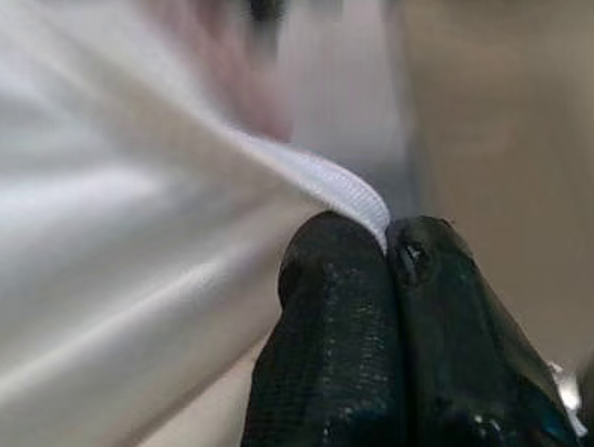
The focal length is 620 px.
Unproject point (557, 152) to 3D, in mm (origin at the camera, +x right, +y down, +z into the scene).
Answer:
(378, -102, 869)

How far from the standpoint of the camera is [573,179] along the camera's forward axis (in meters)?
0.86

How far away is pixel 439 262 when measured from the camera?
0.241 ft

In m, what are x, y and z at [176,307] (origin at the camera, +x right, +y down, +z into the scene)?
(-0.020, 0.014, 0.105)

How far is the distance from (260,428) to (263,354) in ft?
0.04

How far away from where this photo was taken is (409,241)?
0.08 metres

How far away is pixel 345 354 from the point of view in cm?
6.3

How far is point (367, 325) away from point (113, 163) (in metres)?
0.06

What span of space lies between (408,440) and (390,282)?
0.78 inches

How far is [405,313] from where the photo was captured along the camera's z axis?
7.0 centimetres

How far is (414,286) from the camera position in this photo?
7.2 centimetres

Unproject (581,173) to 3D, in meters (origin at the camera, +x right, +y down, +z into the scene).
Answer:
(0.408, -0.071, 0.858)

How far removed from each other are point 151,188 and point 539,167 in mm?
861

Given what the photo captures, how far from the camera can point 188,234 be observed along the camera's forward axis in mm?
103

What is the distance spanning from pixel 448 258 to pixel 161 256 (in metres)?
0.05

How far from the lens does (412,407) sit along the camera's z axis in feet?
0.20

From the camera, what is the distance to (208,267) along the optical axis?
4.09 inches
